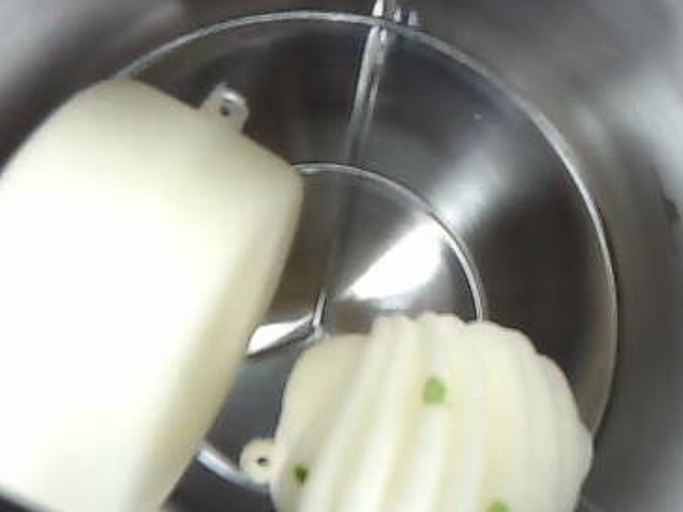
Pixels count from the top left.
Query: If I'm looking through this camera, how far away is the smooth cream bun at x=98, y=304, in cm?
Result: About 10.9 centimetres from the camera.
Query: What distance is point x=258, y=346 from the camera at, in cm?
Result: It's about 15.7 centimetres away.
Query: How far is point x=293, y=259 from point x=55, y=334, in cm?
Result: Just about 4.0 centimetres.
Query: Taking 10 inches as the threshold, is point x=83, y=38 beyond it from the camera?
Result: No.
